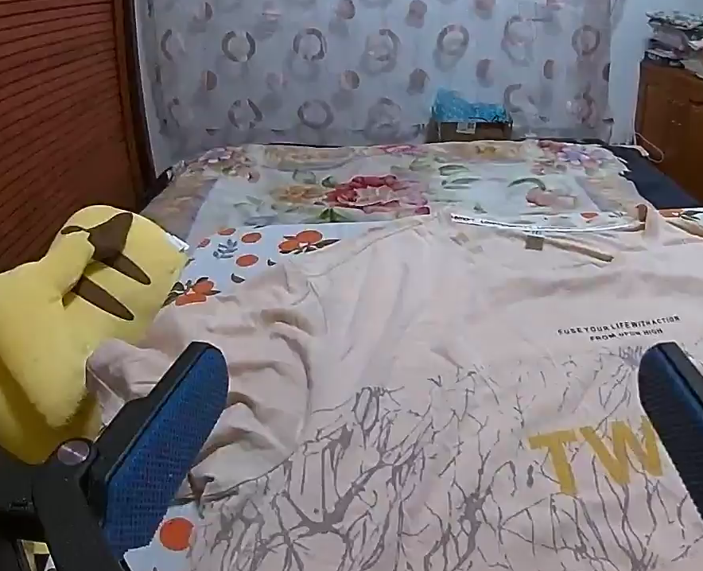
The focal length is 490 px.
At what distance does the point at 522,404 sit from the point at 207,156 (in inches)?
52.33

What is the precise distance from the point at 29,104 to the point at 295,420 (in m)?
0.88

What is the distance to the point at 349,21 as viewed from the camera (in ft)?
6.14

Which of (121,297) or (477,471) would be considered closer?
(477,471)

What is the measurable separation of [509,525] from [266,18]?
2130 mm

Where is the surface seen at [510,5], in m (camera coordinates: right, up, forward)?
(0.656, 1.194, 1.780)

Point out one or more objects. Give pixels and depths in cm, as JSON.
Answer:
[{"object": "plush", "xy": [52, 338], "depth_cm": 45.7}]

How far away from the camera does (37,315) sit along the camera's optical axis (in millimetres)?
458

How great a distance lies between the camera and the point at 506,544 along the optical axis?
206mm

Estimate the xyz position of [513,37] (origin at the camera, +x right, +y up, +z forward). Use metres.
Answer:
(0.685, 1.072, 1.855)

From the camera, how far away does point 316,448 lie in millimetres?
264

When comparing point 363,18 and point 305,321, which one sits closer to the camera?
point 305,321

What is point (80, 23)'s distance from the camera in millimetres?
887

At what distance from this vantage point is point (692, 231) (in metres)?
0.41

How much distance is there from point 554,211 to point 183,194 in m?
0.91

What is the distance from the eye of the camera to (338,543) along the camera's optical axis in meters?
0.21

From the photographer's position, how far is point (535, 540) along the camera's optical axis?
20.4cm

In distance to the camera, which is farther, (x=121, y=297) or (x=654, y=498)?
(x=121, y=297)
